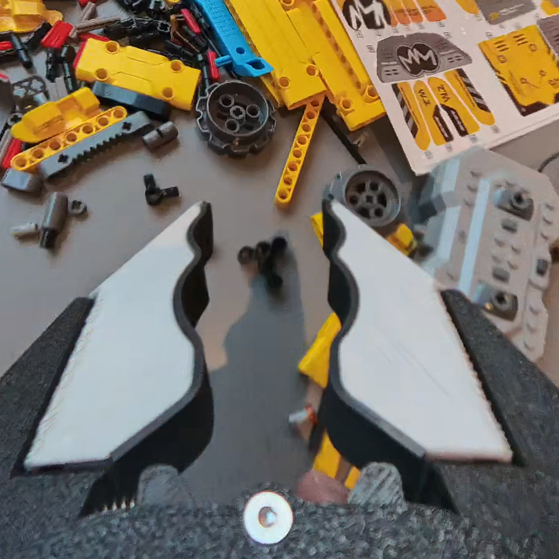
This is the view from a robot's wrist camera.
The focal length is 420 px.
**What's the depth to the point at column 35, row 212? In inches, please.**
Somewhere near 7 in.

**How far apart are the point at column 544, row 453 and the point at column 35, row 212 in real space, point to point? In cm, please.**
It comes to 20 cm.

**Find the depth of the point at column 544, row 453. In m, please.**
About 0.07 m from the camera.

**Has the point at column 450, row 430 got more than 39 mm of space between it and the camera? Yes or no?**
Yes.

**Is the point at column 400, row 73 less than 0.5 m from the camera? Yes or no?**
Yes.

